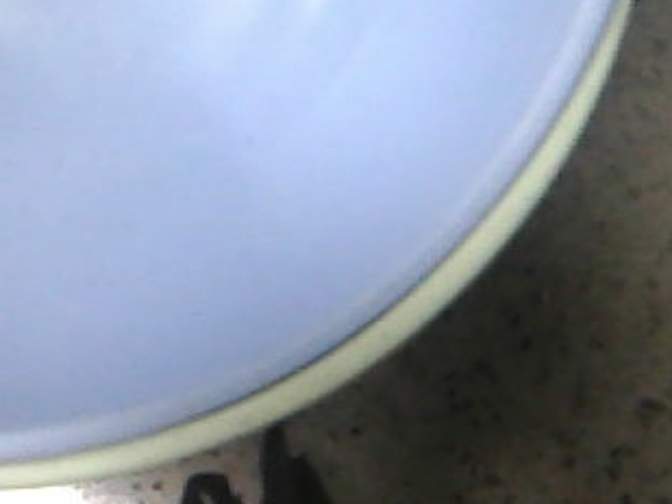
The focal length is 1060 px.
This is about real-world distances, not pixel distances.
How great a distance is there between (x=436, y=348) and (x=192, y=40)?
0.178 ft

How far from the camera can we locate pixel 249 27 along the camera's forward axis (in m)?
0.140

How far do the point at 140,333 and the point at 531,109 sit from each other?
0.043 m

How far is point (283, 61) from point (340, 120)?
0.017 m

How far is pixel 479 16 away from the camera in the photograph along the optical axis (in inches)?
4.33

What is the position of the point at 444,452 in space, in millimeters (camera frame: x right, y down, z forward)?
(15, 28, 148)

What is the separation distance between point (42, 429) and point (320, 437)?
0.198ft

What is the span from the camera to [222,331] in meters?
0.102

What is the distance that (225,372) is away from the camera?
9.5 centimetres

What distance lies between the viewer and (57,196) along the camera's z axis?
0.420ft

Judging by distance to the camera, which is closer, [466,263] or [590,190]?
[466,263]

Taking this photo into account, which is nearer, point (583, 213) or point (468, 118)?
point (468, 118)

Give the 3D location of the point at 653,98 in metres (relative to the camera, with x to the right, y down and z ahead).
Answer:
(0.046, -0.022, 0.159)

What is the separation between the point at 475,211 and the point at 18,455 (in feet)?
0.152

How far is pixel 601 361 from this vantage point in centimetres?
15.1

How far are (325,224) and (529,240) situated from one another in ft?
0.174

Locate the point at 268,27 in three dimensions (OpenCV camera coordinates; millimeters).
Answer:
(-9, -29, 139)

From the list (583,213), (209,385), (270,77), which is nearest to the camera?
(209,385)

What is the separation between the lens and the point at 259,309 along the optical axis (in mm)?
103

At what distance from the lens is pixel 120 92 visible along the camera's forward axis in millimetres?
139

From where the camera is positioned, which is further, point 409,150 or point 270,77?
point 270,77

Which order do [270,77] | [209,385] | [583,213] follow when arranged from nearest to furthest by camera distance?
1. [209,385]
2. [270,77]
3. [583,213]

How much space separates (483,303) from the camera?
0.152 metres
